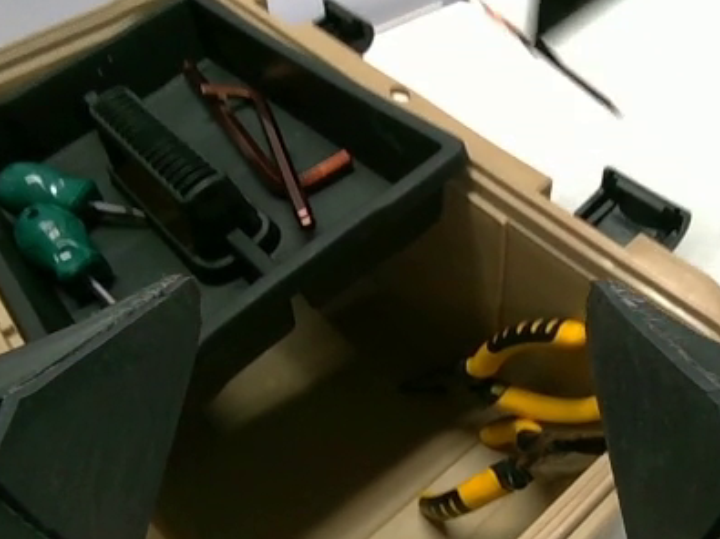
How much jaw opening does the stubby green-handled screwdriver at (53, 243) require? Answer: Something like 3.0 centimeters.
Can you estimate how long the stubby green-handled screwdriver at (53, 243) is? Answer: It's 6.1 centimeters long.
Compute the depth of the brown hex key in camera coordinates. Answer: 39.8 centimeters.
